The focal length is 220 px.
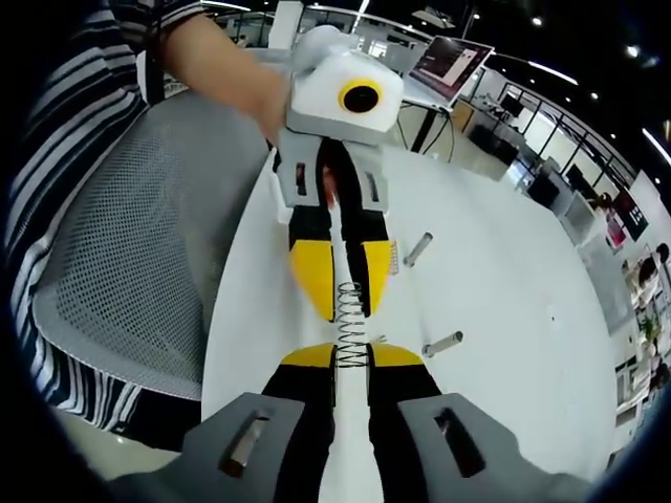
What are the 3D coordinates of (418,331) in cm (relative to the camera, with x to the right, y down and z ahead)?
(8.6, 9.6, 23.3)

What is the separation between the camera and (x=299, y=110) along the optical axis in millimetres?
123

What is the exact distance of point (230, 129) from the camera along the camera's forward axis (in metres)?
0.282

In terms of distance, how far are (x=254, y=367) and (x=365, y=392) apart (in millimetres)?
107

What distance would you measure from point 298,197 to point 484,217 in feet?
1.537

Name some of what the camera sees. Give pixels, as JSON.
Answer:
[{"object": "mesh chair", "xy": [115, 262]}, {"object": "spring", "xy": [351, 320]}]

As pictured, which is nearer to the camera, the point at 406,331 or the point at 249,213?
the point at 406,331

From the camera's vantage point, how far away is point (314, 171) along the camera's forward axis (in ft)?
0.461

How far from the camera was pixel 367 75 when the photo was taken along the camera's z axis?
0.341 ft

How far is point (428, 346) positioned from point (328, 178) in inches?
8.09

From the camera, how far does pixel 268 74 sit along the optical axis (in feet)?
0.531

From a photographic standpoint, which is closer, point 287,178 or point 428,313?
point 287,178

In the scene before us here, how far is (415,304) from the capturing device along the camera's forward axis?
25.5 cm

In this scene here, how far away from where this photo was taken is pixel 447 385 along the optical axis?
0.639 ft

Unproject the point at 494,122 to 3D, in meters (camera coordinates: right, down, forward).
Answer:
(3.182, -2.668, 3.338)

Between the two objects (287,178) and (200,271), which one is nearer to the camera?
(287,178)

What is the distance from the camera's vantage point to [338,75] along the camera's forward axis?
0.104 metres

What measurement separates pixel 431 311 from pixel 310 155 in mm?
223
